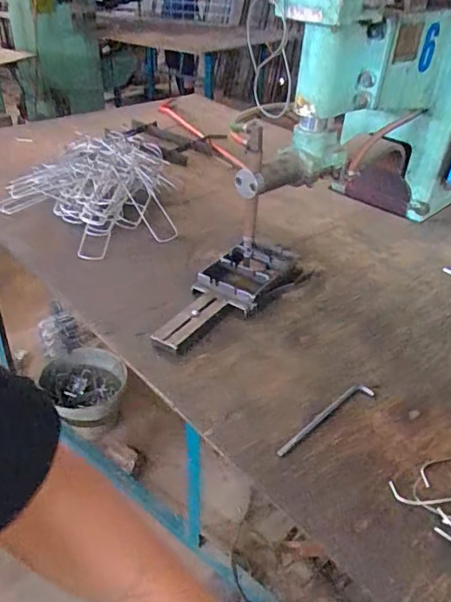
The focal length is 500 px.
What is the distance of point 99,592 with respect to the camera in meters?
0.40

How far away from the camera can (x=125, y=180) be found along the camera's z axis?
132.4 cm

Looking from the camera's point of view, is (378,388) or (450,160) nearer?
(378,388)

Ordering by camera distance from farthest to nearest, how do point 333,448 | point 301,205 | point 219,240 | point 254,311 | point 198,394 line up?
point 301,205 → point 219,240 → point 254,311 → point 198,394 → point 333,448

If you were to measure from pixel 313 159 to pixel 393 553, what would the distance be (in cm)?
74.0

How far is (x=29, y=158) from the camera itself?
1.64 meters

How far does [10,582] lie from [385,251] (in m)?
1.32

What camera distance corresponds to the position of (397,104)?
1.10m

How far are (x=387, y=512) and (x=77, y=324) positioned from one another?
1601mm

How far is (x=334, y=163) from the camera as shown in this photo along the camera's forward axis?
3.546 ft

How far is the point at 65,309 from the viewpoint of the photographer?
2.06m

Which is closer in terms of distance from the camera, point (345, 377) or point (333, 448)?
point (333, 448)

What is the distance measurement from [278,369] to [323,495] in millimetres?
247

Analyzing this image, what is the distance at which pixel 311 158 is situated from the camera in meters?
1.03

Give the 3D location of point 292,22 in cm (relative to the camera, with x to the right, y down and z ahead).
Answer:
(12.1, -50.7, 89.3)

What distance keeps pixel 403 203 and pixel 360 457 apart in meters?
0.83

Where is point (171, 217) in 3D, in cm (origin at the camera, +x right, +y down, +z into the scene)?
(-14.3, -21.9, 130.2)

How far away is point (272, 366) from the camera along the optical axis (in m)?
0.89

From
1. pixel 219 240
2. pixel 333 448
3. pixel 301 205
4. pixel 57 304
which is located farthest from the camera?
pixel 57 304

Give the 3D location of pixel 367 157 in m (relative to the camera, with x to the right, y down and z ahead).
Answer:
(0.346, -0.348, 1.201)

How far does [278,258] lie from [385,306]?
0.833 ft

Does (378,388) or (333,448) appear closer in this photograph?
(333,448)

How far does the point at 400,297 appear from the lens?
1.04m
